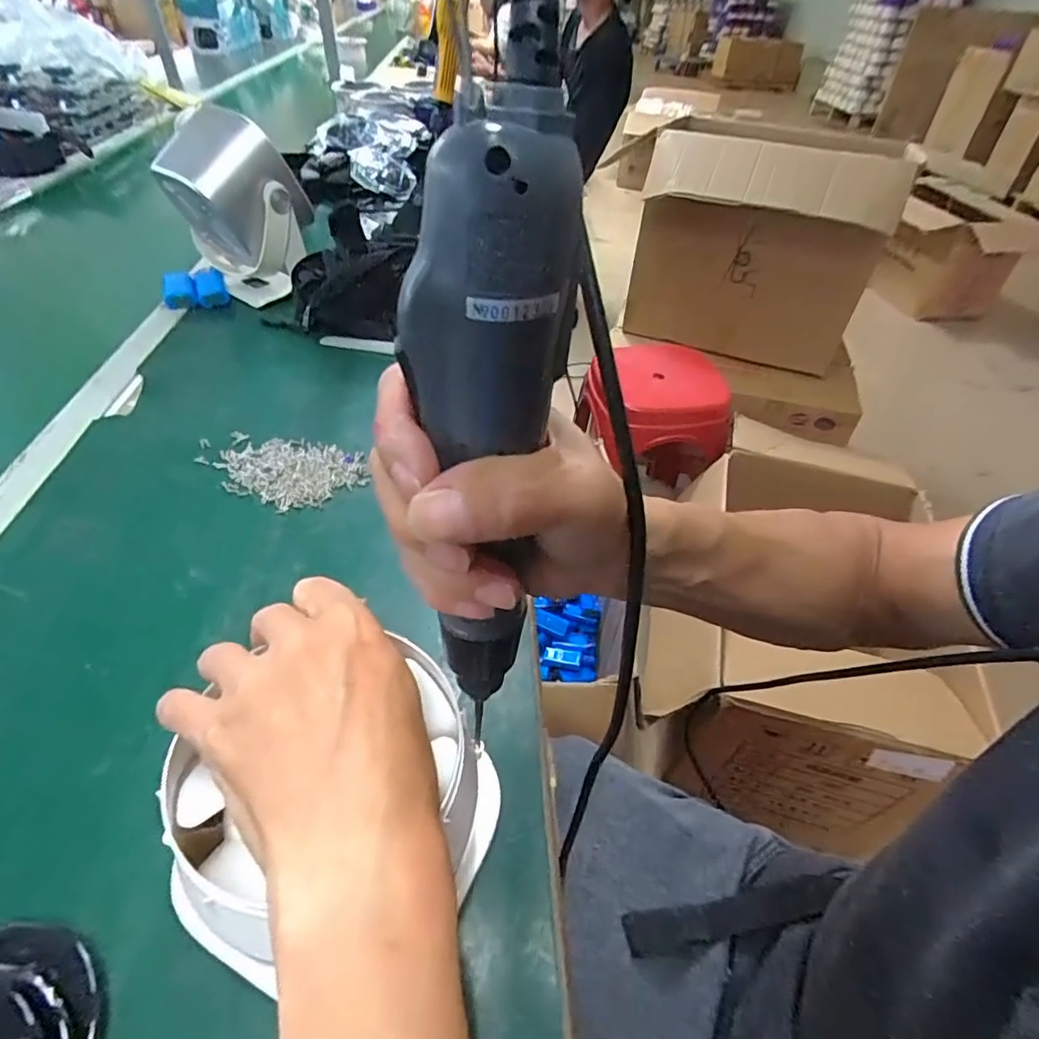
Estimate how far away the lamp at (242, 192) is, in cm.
69.9
